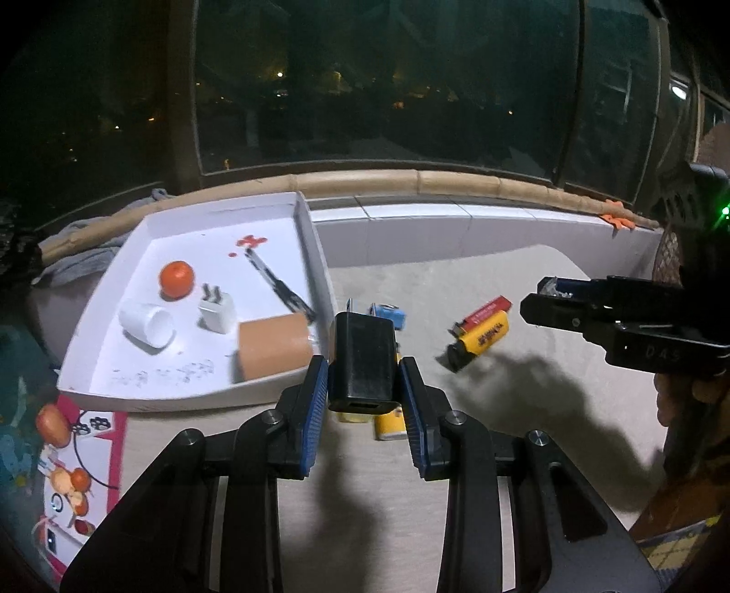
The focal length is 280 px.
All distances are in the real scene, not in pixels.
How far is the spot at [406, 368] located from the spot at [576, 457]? Roughly 19.0 cm in a straight line.
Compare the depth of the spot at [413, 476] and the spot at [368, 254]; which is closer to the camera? Closer: the spot at [413, 476]
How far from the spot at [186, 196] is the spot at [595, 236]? Roughly 101.7 cm in a straight line.
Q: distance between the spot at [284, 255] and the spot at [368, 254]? 17.2 cm or so.
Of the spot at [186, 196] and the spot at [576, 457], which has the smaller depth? The nearer one is the spot at [576, 457].
